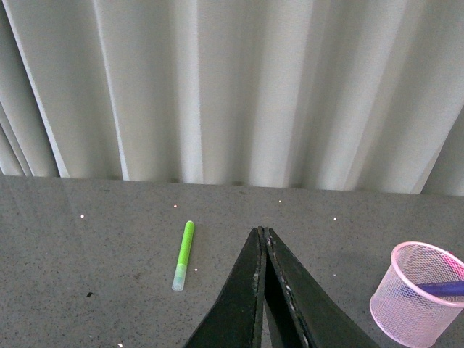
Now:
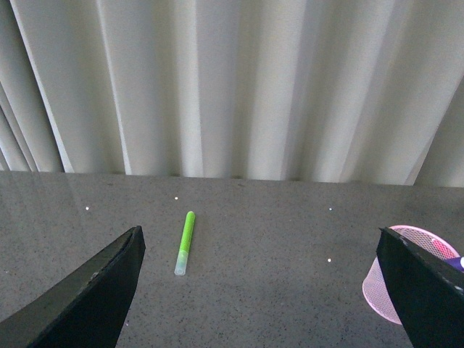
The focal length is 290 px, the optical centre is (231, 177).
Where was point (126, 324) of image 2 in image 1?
[120, 345]
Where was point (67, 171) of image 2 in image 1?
[62, 176]
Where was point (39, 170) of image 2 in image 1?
[33, 174]
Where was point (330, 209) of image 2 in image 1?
[334, 219]
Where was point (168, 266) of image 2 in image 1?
[165, 280]
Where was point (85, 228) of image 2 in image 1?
[80, 238]
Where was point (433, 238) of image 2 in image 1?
[446, 256]
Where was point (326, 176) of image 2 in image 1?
[330, 184]
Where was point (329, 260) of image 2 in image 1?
[334, 275]
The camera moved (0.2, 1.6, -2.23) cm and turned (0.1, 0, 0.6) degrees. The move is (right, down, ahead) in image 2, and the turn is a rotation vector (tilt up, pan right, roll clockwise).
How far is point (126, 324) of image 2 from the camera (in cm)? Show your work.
Same point in image 1: (120, 345)
Lens distortion: small
With the camera's turn undone = (120, 345) rotated by (-0.1, 0, -0.6) degrees = (122, 347)
Disparity in y = 347 - 324 = 23 px
Pixels from centre = 347 - 177 = 170 px
Depth = (focal length * move down - pixels from centre * move ahead) / disparity = (290 * 1.6 - 170 * (-2.23)) / 23 = (464 - (-379.1)) / 23 = 843.1 / 23 = 36.7 cm
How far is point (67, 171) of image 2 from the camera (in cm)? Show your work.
Same point in image 1: (62, 176)
Lens distortion: small
With the camera's turn undone = (62, 176) rotated by (-0.1, 0, -0.6) degrees = (62, 178)
Disparity in y = 178 - 171 = 7 px, too small to triangulate
Estimated depth: about 65.4 cm
